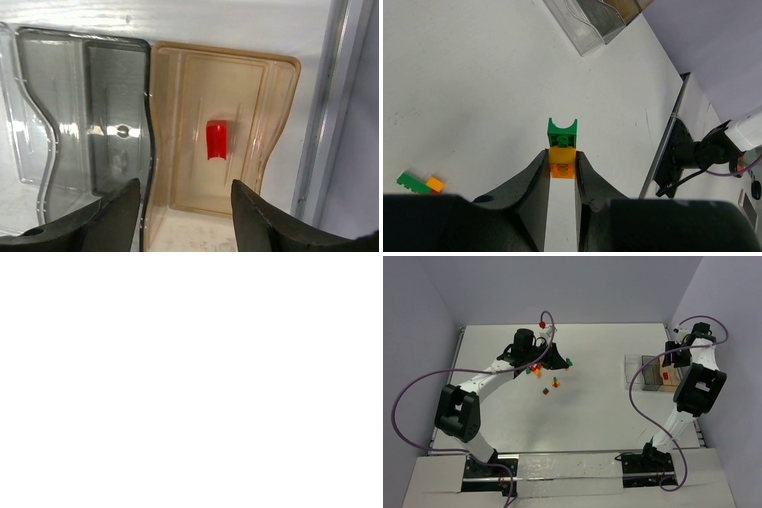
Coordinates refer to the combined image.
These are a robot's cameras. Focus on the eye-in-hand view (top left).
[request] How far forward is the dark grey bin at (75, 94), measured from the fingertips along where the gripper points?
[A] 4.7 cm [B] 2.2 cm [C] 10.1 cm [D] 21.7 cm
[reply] C
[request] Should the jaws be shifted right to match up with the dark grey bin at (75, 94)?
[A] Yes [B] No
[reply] B
